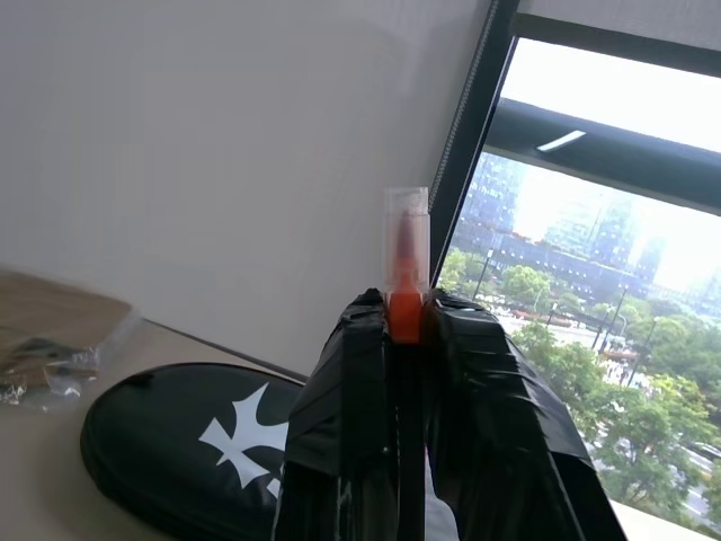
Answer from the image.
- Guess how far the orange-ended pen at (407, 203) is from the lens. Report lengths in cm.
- 9.0 centimeters.
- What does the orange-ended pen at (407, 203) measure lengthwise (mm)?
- 31 millimeters.
